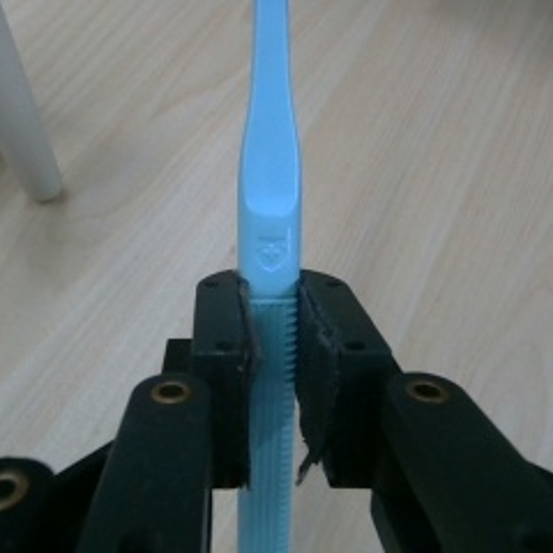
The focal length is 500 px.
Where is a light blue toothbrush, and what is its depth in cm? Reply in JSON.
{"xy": [270, 197], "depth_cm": 9.5}
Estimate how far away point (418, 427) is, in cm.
6.2
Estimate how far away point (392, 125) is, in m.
0.248
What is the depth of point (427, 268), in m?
0.215
